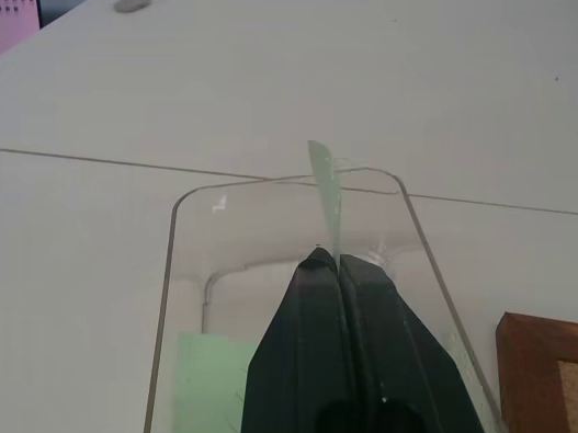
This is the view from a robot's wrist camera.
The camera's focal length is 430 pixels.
Depth check: which is nearer the camera, pixel [71, 12] or pixel [573, 317]? -> pixel [573, 317]
Given pixel [276, 257] and pixel [157, 194], return the one farther from the camera. -> pixel [157, 194]
i need the depth for pixel [178, 179] -> 28.7 centimeters
